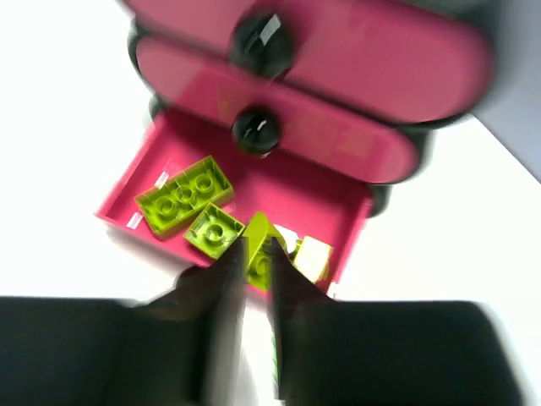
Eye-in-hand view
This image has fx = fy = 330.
**From end to end, how long is the lime yellow-green lego seen at (170, 206)?
A: 127 mm B: 32 mm C: 16 mm D: 63 mm**
D

**Estimate, in the real 3D scene, the distance from the lime yellow-green lego seen at (170, 206) to the black knob seen at (262, 42).
A: 150 mm B: 52 mm C: 89 mm D: 31 mm**
A

